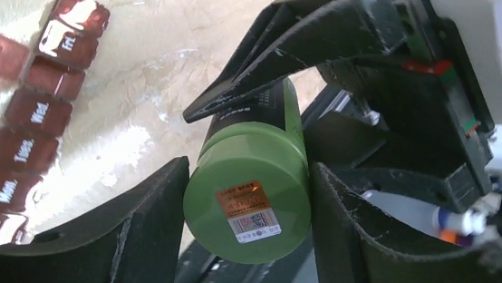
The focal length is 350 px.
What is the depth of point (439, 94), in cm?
12.5
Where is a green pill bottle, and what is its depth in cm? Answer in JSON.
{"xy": [246, 202], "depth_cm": 13.1}
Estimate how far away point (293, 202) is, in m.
0.130
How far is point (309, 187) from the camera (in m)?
0.118
